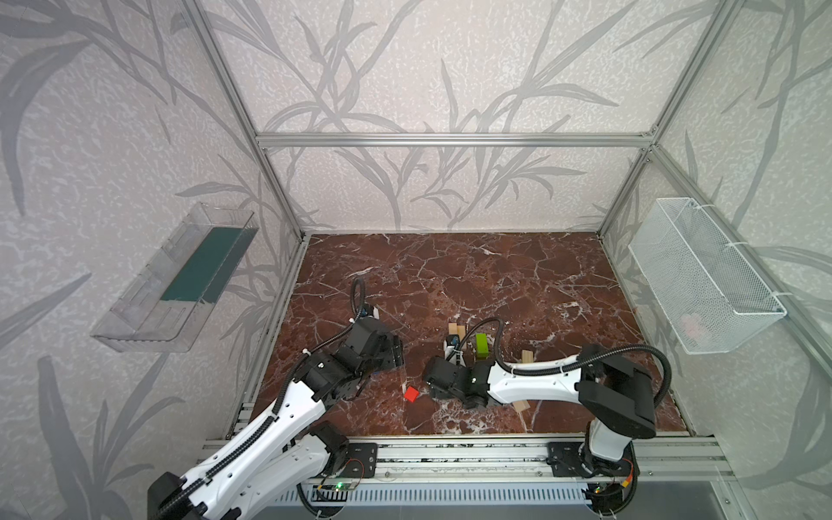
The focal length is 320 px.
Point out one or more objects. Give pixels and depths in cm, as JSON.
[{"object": "red block", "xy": [411, 393], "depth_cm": 84.9}, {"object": "aluminium base rail", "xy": [466, 460], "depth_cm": 76.6}]
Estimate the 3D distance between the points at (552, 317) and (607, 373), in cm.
49.6
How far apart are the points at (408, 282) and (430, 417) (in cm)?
43.5
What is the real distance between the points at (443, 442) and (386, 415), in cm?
15.7
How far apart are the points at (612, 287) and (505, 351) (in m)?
0.459
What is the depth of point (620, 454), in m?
0.610
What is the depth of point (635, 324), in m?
0.995
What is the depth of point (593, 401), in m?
0.444
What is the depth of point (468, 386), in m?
0.617
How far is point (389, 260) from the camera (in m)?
1.158
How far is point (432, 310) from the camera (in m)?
1.024
